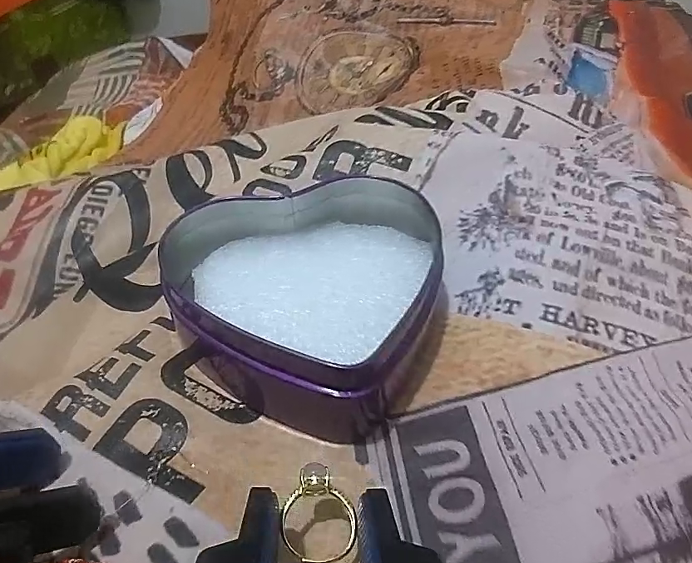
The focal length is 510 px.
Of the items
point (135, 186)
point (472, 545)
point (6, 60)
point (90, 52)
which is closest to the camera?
point (472, 545)

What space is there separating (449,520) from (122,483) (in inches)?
3.79

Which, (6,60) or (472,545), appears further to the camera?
(6,60)

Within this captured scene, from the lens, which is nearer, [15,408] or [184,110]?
[15,408]

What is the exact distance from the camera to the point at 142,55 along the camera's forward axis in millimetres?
912

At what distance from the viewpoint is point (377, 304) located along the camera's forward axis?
0.539 ft

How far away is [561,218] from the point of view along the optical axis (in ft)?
0.713

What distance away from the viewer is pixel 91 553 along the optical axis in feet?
0.379

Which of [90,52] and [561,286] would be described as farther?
[90,52]

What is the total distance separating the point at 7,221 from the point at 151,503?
0.245m

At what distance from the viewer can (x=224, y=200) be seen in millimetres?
195

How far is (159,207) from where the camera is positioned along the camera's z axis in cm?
27.8

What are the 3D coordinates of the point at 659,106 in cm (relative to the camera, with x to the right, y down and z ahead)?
(32.8, -20.0, 44.9)

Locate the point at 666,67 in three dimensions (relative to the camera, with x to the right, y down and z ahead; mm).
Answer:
(375, -270, 484)

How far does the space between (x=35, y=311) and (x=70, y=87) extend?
37.43 inches

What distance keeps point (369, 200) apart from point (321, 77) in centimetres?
35.0

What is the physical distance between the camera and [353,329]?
154 millimetres

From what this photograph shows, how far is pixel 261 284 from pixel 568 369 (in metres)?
0.110

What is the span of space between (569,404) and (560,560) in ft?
0.182

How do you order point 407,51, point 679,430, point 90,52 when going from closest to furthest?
point 679,430 < point 407,51 < point 90,52

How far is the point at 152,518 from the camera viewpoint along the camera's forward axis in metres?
0.126

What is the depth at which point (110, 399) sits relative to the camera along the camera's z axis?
0.521 ft

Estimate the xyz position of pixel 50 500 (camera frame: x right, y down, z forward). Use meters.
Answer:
(-0.075, 0.053, 0.106)
